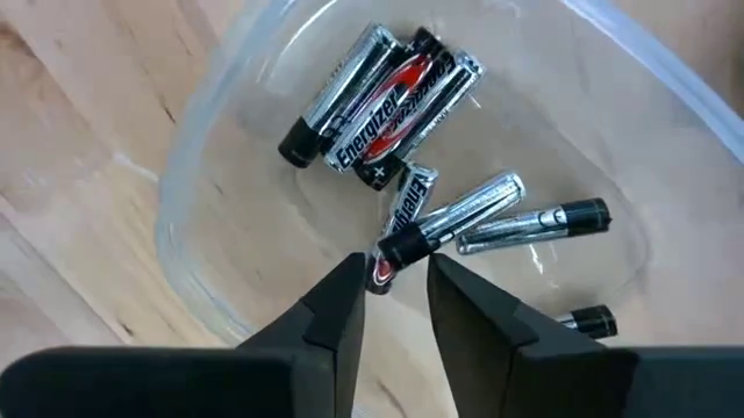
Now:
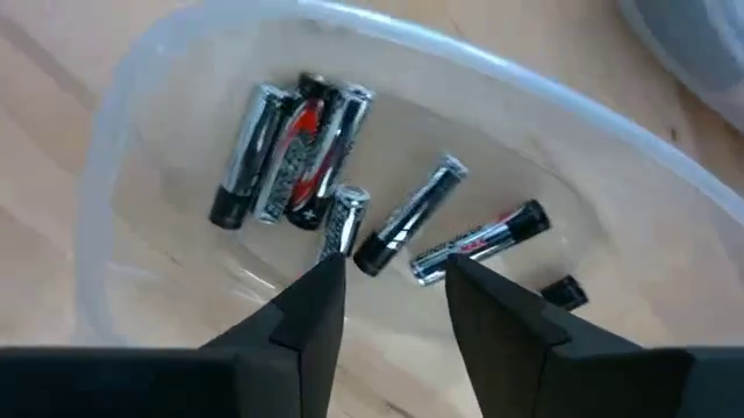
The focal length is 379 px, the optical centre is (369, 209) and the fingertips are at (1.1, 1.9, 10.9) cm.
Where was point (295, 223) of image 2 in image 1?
[362, 177]
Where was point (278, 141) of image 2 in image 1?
[374, 88]
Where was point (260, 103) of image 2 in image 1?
[370, 44]
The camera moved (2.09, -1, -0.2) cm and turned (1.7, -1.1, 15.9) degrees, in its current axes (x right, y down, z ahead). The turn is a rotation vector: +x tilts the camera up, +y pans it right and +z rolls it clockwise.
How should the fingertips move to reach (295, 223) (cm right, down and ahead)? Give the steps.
In image 1: (362, 177)
Lens distortion: small
With the camera's turn undone = (362, 177) rotated by (-1.7, 1.1, -15.9) degrees = (362, 190)
Disparity in x = 362 - 295 = 67 px
Pixels from centre = 362 - 369 = -7 px
Depth = (focal length * move right - pixels from centre * move ahead) / disparity = (379 * 2.09 - (-7) * (-0.2)) / 67 = (792.11 - 1.4) / 67 = 790.71 / 67 = 11.8 cm
Right of the camera = (x - centre x) * depth / focal length = (295 - 369) * 11.8 / 379 = -2.3 cm
Down from the camera = (y - centre y) * depth / focal length = (223 - 209) * 11.8 / 379 = 0.4 cm
Offset = (right, down, depth) - fingertips = (-2.3, 0.4, 11.8) - (1.1, 1.9, 10.9) = (-3.4, -1.5, 0.9) cm
If I closed now, would that point be between the fingertips? maybe
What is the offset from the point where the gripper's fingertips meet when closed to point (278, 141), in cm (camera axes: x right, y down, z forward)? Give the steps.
In image 1: (374, 88)
Lens distortion: small
With the camera's turn undone = (374, 88) rotated by (-1.7, 1.1, -15.9) degrees = (350, 102)
Disparity in x = 350 - 278 = 72 px
Pixels from centre = 350 - 369 = -19 px
Depth = (focal length * move right - pixels from centre * move ahead) / disparity = (379 * 2.09 - (-19) * (-0.2)) / 72 = (792.11 - 3.8) / 72 = 788.31 / 72 = 10.9 cm
Right of the camera = (x - centre x) * depth / focal length = (278 - 369) * 10.9 / 379 = -2.6 cm
Down from the camera = (y - centre y) * depth / focal length = (141 - 209) * 10.9 / 379 = -2.0 cm
Offset = (right, down, depth) - fingertips = (-2.6, -2.0, 10.9) - (1.1, 1.9, 10.9) = (-3.7, -3.9, 0.0) cm
If I closed now, would that point be between the fingertips? no
